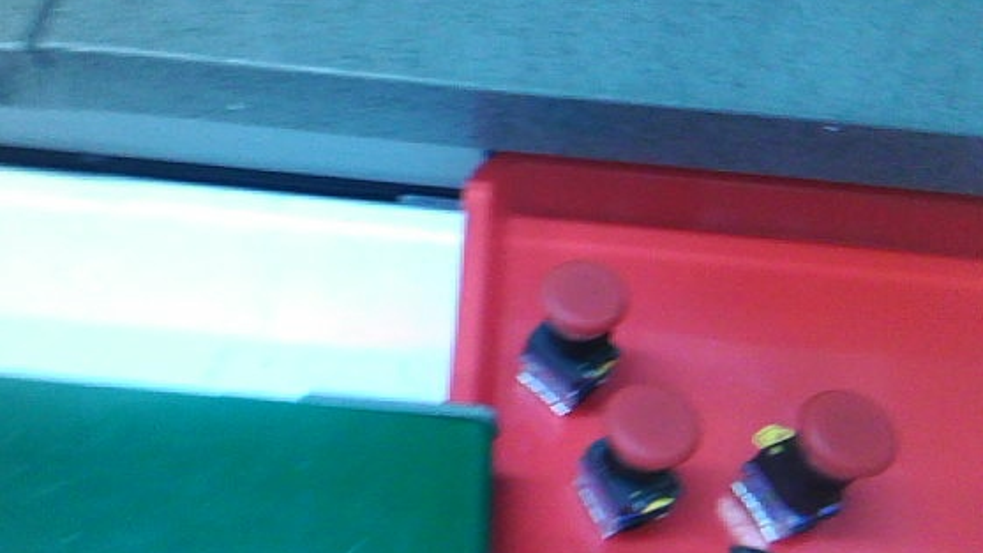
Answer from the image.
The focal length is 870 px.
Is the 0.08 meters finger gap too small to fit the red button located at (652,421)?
no
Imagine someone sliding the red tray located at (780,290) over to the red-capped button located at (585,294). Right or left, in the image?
left
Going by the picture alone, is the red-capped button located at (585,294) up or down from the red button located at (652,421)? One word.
up
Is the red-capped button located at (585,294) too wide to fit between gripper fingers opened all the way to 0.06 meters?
no
